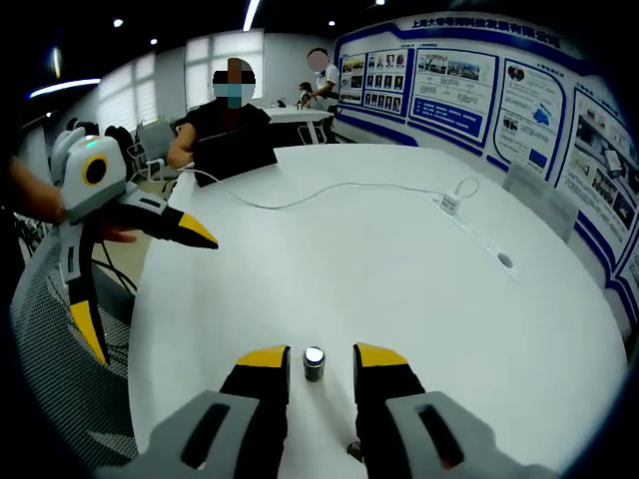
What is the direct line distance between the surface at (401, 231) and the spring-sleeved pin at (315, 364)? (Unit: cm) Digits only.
27.3

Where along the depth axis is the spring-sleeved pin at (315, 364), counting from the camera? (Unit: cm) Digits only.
12.3

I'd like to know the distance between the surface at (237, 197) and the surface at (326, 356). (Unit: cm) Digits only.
33.8

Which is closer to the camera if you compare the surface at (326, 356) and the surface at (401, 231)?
surface at (326, 356)

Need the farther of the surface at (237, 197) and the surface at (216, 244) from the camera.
surface at (237, 197)

